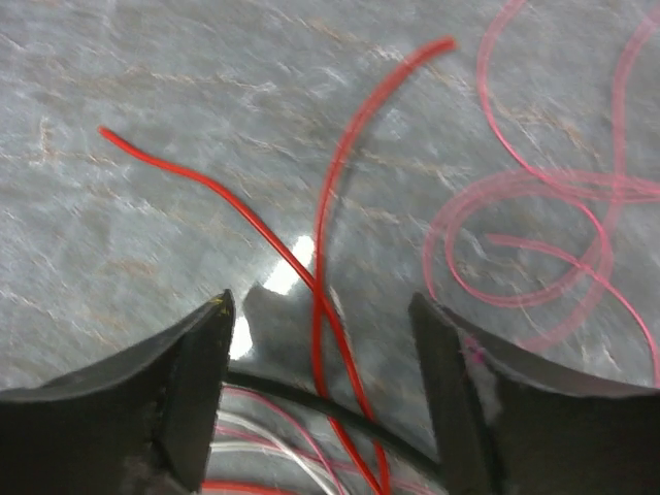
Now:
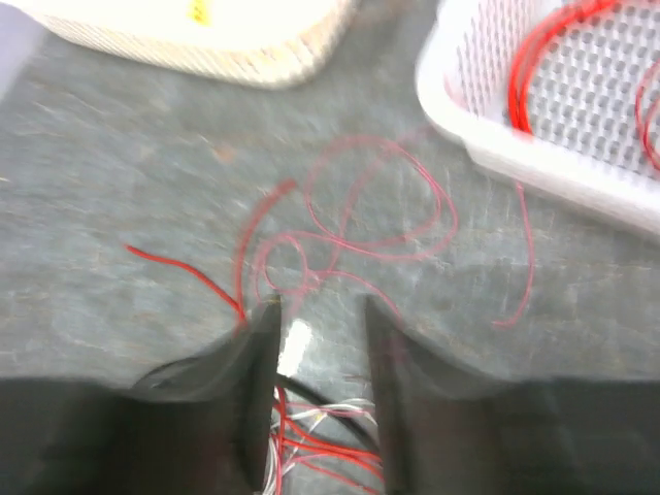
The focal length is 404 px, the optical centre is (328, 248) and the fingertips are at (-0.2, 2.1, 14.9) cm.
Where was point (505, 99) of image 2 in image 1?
out of view
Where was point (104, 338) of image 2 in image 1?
[53, 296]
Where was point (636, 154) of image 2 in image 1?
out of view
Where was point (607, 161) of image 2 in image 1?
out of view
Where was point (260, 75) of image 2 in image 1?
out of view
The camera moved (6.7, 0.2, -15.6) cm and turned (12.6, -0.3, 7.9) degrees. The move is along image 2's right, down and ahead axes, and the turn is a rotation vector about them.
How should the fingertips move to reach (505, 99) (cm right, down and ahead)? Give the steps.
Match in image 1: out of view, so can't triangulate
Depth ≈ 30.5 cm
Right of the camera ≈ 13.6 cm
Down from the camera ≈ -11.4 cm
From the fingertips = (right, down, depth) − fingertips = (13.6, -11.4, 30.5) − (-0.2, 2.1, 14.9) = (13.8, -13.5, 15.6) cm
If I closed now, would that point be between the fingertips? no
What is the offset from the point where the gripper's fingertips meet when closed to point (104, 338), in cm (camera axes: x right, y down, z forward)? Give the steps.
Match in image 1: (53, 296)
Lens distortion: small
Corrected for the turn = (53, 296) rotated by (-12.6, 0.3, -7.9) degrees = (55, 430)
Disparity in y = 430 − 338 = 92 px
Pixels from centre = 430 − 248 = 182 px
Depth = (focal length × move down − pixels from centre × move ahead) ÷ disparity = (404 × 0.2 − 182 × (-15.6)) ÷ 92 = (80.8 − (-2839.2)) ÷ 92 = 2920 ÷ 92 = 31.7 cm
Right of the camera ≈ -17.7 cm
Down from the camera ≈ 7.2 cm
From the fingertips = (right, down, depth) − fingertips = (-17.7, 7.2, 31.7) − (-0.2, 2.1, 14.9) = (-17.5, 5.1, 16.8) cm
If I closed now, would that point be between the fingertips? no
